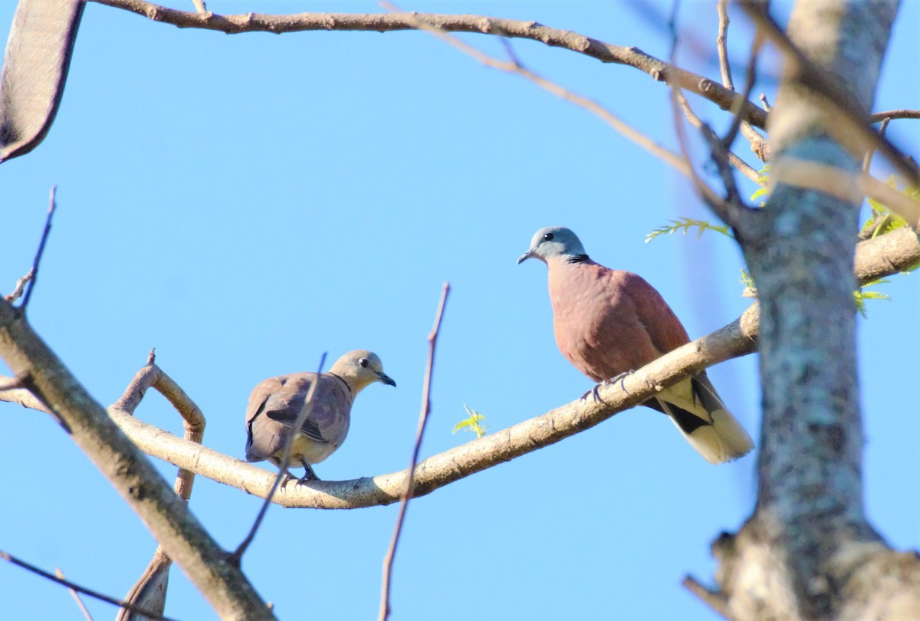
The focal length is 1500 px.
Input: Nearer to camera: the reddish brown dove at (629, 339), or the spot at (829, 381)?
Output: The spot at (829, 381)
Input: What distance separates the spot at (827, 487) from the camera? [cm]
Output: 49.4 cm
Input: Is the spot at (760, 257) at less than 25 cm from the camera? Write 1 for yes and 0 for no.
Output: 0
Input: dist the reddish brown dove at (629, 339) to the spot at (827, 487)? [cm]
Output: 49.0 cm
